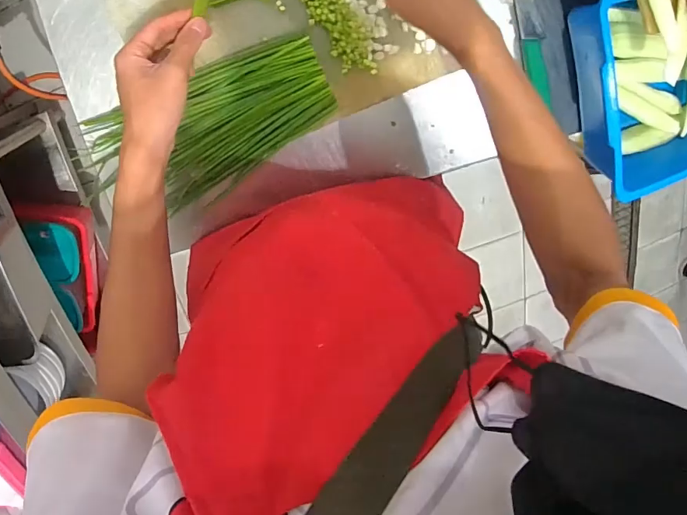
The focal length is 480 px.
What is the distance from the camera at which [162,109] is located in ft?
1.154

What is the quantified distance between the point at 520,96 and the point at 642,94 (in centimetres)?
34.6

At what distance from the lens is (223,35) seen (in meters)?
0.425

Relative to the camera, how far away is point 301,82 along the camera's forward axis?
1.459 ft

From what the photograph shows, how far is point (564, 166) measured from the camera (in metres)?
0.340

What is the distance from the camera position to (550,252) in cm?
37.6

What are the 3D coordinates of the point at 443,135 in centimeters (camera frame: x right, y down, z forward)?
(11.4, -13.5, 52.0)

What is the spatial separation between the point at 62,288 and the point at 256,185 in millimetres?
812

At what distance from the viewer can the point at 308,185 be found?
518mm

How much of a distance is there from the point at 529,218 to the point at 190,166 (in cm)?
33.1

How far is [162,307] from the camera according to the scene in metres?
0.388

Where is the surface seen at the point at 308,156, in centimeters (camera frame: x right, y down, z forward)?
(-3.7, -10.6, 49.9)

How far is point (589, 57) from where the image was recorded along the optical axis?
0.454 m

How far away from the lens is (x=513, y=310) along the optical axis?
1.641 m

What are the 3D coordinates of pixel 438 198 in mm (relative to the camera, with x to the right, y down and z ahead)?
(117, -70, 575)
